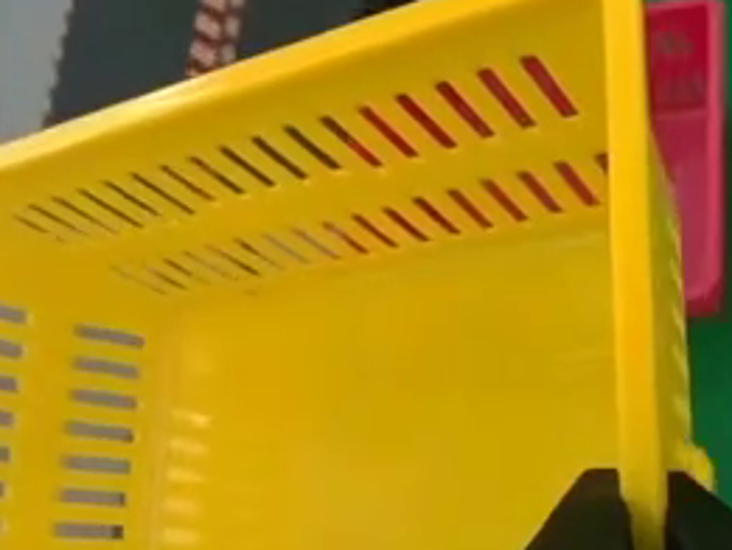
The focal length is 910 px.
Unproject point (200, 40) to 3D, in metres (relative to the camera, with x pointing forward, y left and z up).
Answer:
(1.939, 0.308, 0.454)

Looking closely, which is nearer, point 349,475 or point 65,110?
point 349,475

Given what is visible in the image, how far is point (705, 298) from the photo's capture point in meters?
0.284

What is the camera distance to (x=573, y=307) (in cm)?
16.6

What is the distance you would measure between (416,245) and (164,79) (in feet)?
6.146

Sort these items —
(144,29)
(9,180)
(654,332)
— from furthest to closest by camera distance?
(144,29) → (9,180) → (654,332)

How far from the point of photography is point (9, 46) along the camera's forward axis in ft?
7.732

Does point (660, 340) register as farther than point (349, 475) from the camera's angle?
No

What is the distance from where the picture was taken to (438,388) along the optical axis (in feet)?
0.583

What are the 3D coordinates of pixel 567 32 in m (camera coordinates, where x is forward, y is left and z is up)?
(0.127, -0.028, 0.034)

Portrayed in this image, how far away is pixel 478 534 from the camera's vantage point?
163 mm

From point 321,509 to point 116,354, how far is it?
0.060m

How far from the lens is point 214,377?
0.692ft

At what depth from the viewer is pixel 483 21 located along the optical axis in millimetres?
129

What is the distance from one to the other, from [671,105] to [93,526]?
0.806ft

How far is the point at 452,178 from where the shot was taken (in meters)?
0.163

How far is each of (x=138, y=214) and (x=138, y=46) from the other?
1967mm

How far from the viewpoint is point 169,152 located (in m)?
0.168

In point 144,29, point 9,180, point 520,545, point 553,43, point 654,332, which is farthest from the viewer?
point 144,29

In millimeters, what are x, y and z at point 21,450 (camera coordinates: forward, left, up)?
(194, 67, -35)

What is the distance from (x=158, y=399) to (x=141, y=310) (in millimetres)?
20

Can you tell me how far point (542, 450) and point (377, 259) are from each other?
54mm

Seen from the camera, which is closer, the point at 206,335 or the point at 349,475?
the point at 349,475
